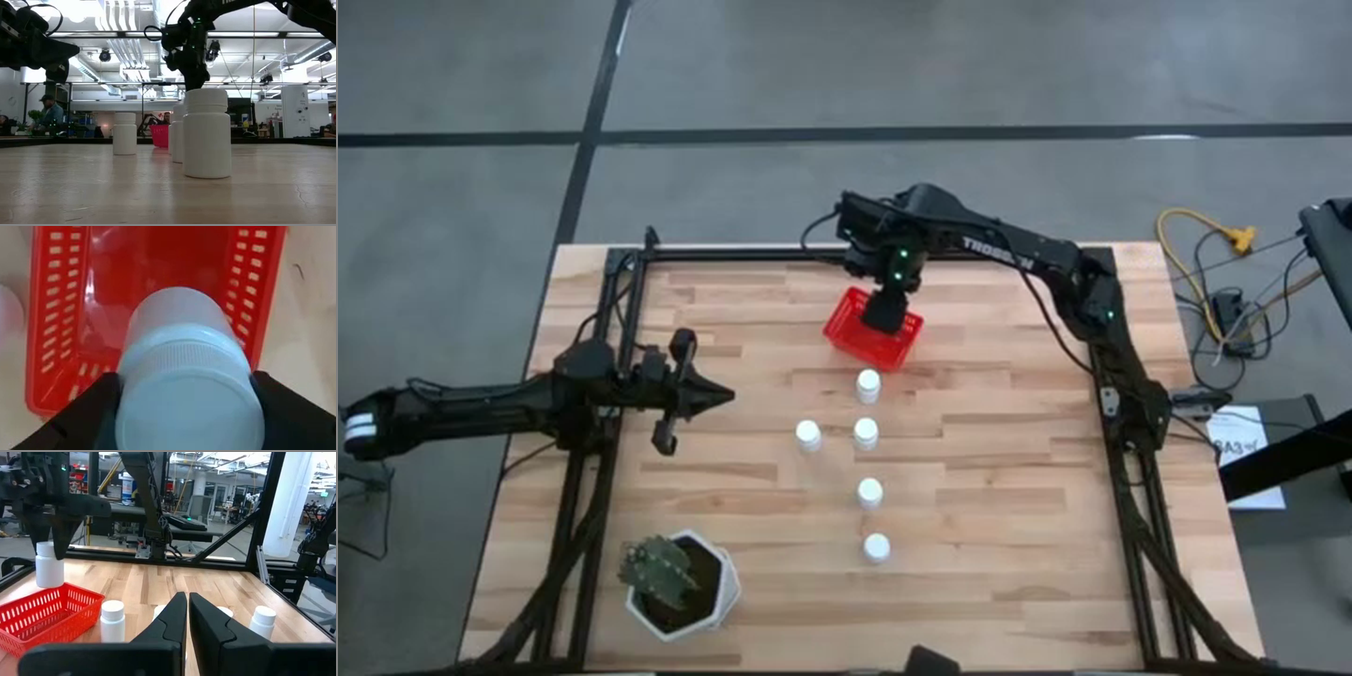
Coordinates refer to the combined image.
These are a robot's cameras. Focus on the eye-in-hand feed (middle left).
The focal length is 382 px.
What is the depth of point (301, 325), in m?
0.240
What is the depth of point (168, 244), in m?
0.229
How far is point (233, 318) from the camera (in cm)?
21.6
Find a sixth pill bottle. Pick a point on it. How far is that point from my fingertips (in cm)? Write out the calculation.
Where the fingertips would meet: pixel (192, 393), depth ≈ 10.9 cm
Sixth pill bottle: pixel (190, 388), depth ≈ 9.0 cm
Ahead = object depth - fingertip depth = 9.0 - 10.9 = -1.9 cm
Right of the fingertips ≈ -0.2 cm
Down from the fingertips ≈ -0.4 cm
Total distance = sqrt(ahead^2 + right^2 + down^2) = sqrt((-1.9)^2 + (-0.2)^2 + (-0.4)^2) = 2.0 cm
